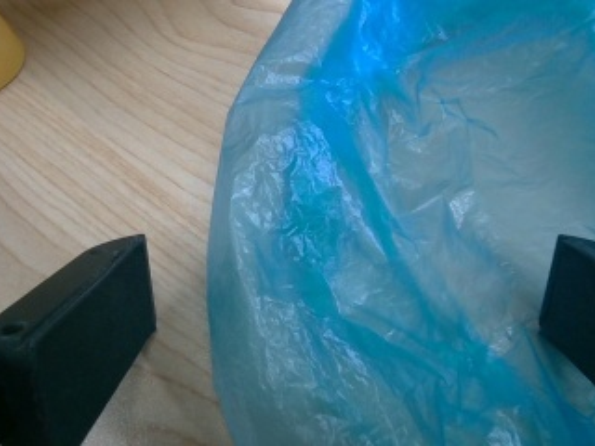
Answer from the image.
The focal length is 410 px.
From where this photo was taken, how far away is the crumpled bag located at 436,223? I'd say 108 mm.
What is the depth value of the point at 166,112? The camera is 129 mm from the point at 166,112.
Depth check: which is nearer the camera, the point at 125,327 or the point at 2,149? It's the point at 125,327.
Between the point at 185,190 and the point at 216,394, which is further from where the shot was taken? The point at 185,190, I'd say.
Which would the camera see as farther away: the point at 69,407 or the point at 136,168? It would be the point at 136,168.
